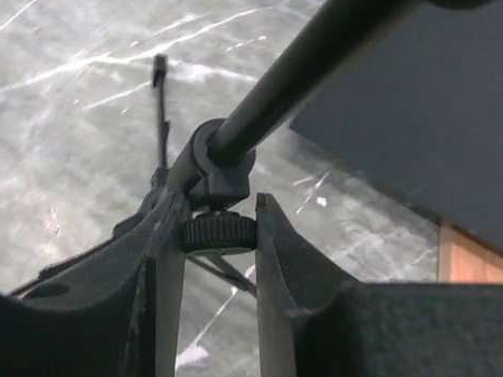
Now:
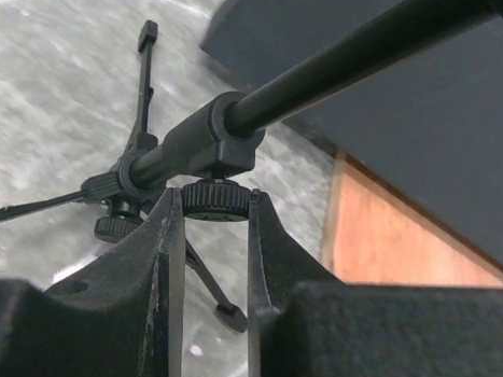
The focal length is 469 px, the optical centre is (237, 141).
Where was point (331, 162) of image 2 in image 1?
[436, 230]
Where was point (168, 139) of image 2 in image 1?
moved
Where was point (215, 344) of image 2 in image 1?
out of view
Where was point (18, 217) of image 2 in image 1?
hidden
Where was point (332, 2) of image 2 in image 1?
[422, 74]
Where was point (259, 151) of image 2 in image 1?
[356, 224]
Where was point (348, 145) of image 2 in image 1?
[454, 215]
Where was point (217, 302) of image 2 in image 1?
out of view
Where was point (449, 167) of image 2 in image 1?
out of view
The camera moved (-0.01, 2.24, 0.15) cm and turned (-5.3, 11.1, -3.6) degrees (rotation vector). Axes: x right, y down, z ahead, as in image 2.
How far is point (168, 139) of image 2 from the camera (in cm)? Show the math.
Same point in image 1: it moved, so can't triangulate
Depth ~ 16.0 cm
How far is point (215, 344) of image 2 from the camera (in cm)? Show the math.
Same point in image 1: out of view, so can't triangulate
Depth ~ 27.9 cm
